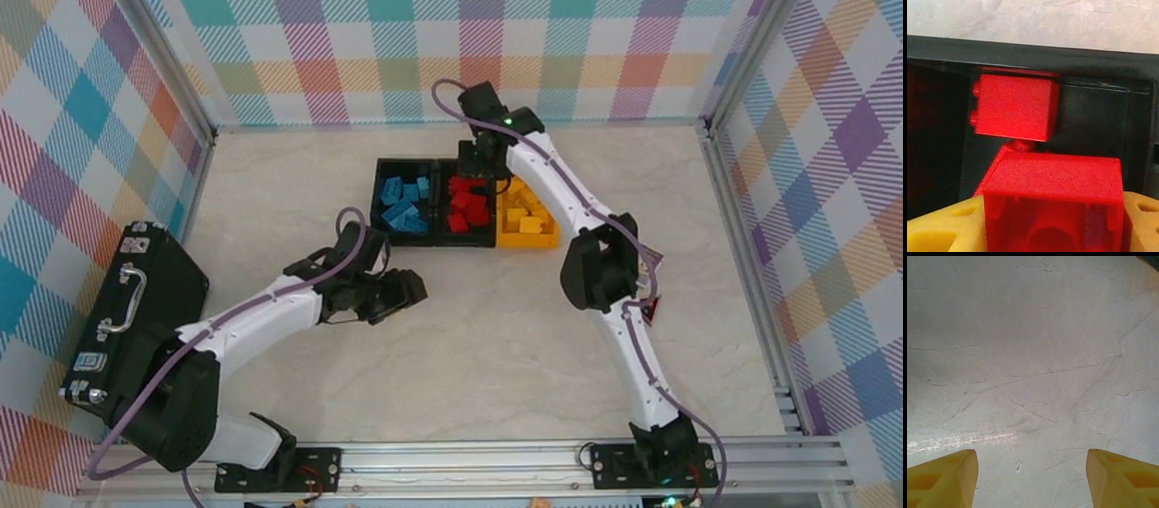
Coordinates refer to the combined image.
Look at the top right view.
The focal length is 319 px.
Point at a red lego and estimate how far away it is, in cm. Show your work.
Location: (1054, 219)
Edges: (985, 214), (1123, 214)
Size in pixels = 1123 - 985 = 138 px
Physical size ~ 3.2 cm
Distance = focal length * physical size / size in pixels = 319 * 3.2 / 138 = 7.4 cm
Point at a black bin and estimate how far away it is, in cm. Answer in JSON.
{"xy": [1022, 53], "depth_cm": 11.8}
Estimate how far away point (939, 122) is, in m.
0.167
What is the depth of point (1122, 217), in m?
0.072
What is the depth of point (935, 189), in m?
0.170
